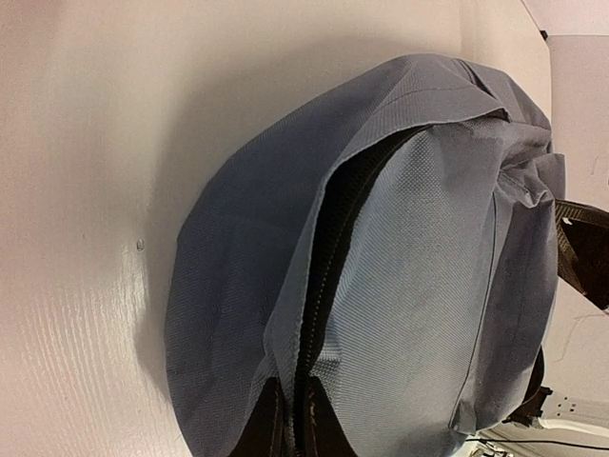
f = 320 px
<question>The surface at (x=372, y=29) is it farther from camera than the surface at (x=283, y=162)?</question>
<answer>yes</answer>
<question>Could you figure out which of the black zipper at pixel (x=328, y=248) and the surface at (x=294, y=37) is farther away?</question>
<answer>surface at (x=294, y=37)</answer>
<question>Out of the surface at (x=117, y=81) and the surface at (x=563, y=324), which one is the farther away?</question>
<answer>surface at (x=563, y=324)</answer>
<question>How far away does the surface at (x=166, y=98) sit from the point where this was shot? Measure in centimetres. Leave out the unit.</question>
<answer>12.6</answer>
<question>The surface at (x=563, y=324) is how far from the surface at (x=283, y=162)? Measure in centimetres. Leave out the unit.</question>
<answer>80.3</answer>
<question>Camera-to-surface at (x=423, y=115) range? Measure in centimetres. Leave out the unit.</question>
<answer>10.4</answer>
